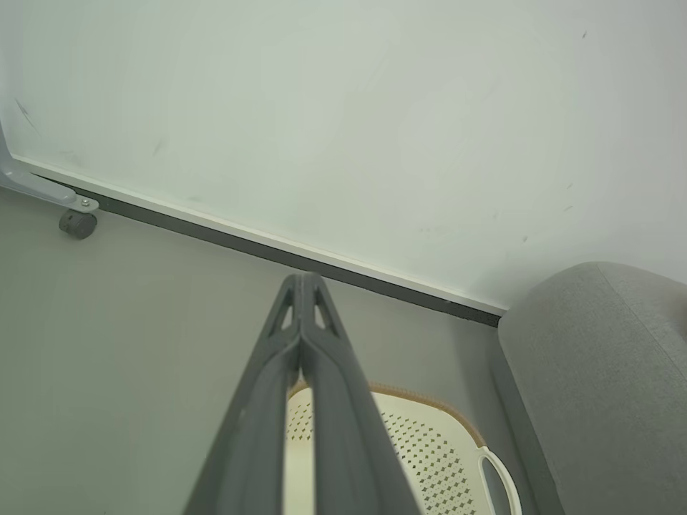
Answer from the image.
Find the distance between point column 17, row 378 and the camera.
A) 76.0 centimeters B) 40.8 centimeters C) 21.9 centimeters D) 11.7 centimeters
B
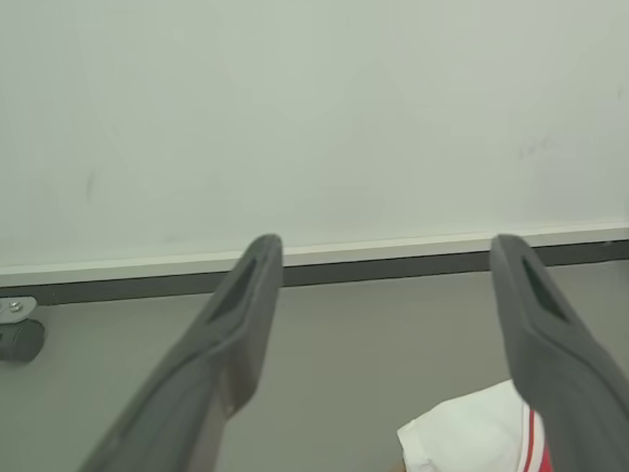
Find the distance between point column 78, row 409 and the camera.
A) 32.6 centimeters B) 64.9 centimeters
B
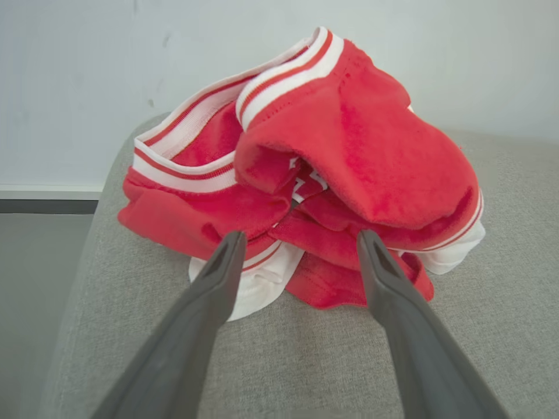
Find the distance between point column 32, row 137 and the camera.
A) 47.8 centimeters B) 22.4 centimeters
A
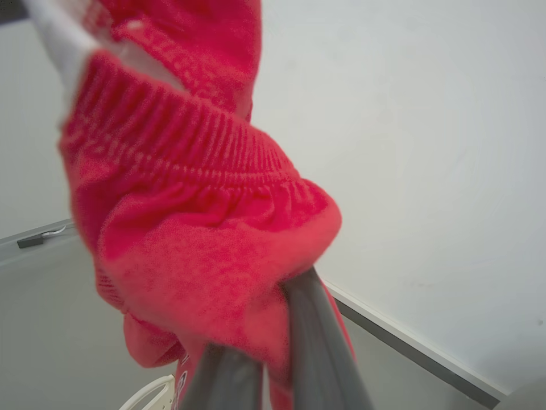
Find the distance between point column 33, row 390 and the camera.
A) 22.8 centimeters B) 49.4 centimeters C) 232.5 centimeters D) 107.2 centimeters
B
